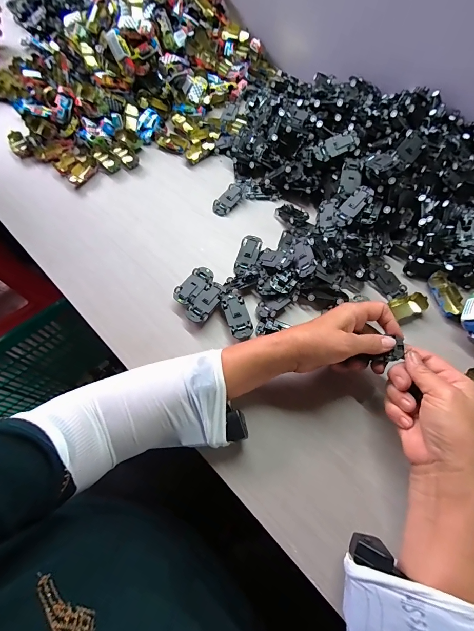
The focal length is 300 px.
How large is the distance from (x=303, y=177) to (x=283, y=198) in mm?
44

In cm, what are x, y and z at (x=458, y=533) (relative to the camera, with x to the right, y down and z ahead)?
(17.6, 17.4, 24.1)

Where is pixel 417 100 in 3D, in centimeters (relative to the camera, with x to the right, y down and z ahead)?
(27.4, -32.8, 46.1)

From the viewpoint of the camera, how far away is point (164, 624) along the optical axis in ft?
0.651

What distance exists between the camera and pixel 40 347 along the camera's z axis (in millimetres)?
852

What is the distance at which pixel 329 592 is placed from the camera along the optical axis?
282mm

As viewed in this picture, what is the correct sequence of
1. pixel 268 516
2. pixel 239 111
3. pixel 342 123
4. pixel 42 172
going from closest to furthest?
pixel 268 516
pixel 342 123
pixel 42 172
pixel 239 111

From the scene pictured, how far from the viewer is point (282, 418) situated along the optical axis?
35.3 cm

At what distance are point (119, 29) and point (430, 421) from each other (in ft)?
2.448

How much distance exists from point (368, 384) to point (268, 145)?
41.2 cm

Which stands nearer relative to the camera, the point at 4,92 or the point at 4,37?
the point at 4,92

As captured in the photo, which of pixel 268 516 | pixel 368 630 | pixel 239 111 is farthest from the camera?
pixel 239 111

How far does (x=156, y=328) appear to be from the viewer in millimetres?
416

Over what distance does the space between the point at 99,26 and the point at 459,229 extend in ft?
2.320

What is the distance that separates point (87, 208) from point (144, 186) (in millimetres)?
103

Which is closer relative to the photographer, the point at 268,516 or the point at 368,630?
the point at 368,630

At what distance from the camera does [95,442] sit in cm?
28.5

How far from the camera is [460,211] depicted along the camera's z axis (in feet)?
1.418

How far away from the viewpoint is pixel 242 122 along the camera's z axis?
590 mm

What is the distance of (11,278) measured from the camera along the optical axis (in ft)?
3.349

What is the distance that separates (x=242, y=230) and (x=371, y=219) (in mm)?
190

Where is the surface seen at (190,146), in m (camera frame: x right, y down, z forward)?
(-0.085, -0.312, 0.558)

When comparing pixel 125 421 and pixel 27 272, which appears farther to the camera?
pixel 27 272
